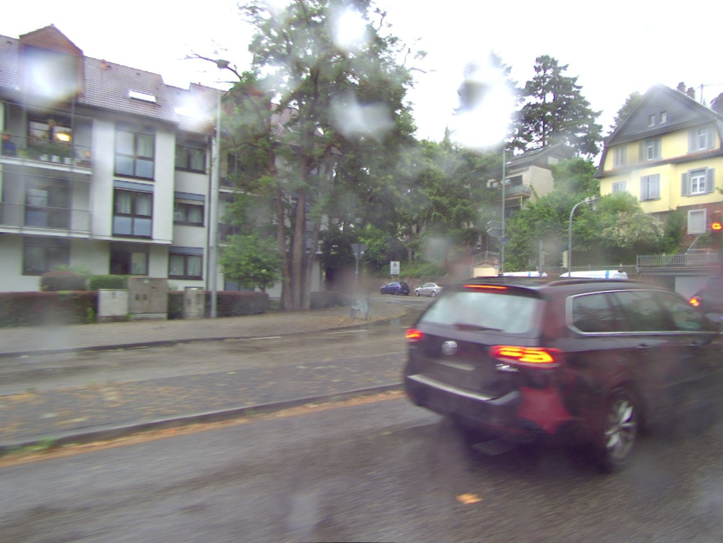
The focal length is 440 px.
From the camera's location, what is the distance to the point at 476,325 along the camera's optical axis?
3.55 meters

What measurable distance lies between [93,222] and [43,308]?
8284 mm

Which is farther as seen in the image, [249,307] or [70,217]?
[70,217]

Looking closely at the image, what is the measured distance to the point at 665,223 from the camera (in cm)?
3609

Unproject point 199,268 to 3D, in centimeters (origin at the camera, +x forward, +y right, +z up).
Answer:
(2339, -855, 15)

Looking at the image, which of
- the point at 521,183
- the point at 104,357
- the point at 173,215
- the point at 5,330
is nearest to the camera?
the point at 5,330

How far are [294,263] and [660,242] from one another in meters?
31.2

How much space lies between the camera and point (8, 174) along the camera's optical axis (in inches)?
747

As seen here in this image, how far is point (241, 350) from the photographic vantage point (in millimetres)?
17111

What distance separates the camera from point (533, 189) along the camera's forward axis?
49.0m

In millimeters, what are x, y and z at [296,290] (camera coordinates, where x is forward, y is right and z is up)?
(19182, -2834, -800)

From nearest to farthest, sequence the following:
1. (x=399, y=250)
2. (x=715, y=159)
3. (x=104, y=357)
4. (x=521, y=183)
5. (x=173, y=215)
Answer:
(x=104, y=357) → (x=173, y=215) → (x=715, y=159) → (x=521, y=183) → (x=399, y=250)

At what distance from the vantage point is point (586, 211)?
35835 mm

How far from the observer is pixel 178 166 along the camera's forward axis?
22706 millimetres

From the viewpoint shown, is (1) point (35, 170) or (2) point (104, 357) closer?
(2) point (104, 357)

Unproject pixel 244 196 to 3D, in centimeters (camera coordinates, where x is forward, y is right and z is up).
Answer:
(1934, -511, 313)

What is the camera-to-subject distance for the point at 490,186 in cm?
5040

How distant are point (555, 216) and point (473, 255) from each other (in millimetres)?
13036

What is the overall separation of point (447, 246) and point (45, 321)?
164 ft

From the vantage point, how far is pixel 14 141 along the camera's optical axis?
1912 centimetres

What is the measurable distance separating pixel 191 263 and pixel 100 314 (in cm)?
1009

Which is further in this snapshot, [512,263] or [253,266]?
[512,263]

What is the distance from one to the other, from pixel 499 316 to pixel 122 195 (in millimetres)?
21539
